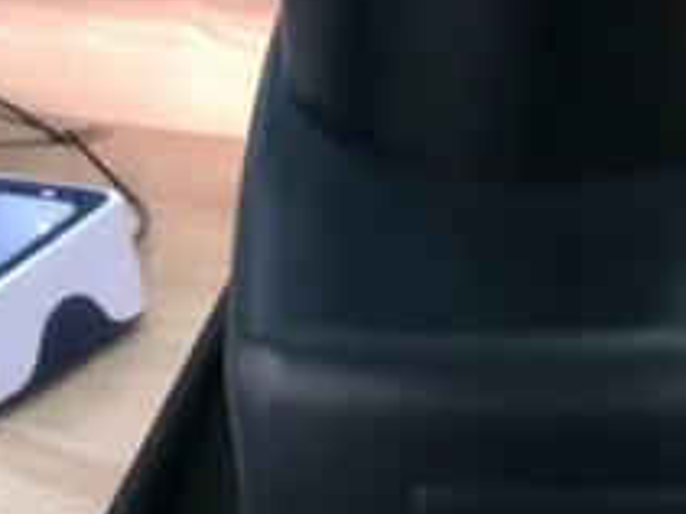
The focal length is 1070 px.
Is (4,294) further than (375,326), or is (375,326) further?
(4,294)

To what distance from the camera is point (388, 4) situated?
0.064 metres

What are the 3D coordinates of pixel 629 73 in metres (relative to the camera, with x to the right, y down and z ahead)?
(0.017, -0.011, 0.063)

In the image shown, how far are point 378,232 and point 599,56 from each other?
0.016m

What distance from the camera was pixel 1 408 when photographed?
480 millimetres

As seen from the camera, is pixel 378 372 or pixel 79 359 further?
pixel 79 359

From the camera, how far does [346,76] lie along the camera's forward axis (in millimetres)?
68

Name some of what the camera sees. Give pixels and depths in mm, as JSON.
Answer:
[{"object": "black pump bottle", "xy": [547, 359], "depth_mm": 55}]

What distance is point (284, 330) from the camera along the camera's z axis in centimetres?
5.7

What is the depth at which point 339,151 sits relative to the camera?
7.0 centimetres

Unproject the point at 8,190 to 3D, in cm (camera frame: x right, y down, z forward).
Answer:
(-17.0, -3.3, 55.8)

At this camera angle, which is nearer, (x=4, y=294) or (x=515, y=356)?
(x=515, y=356)

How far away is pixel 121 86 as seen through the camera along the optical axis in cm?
88.6

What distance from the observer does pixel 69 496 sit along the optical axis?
414mm

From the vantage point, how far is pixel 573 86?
6.3 centimetres

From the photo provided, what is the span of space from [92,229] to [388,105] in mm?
461
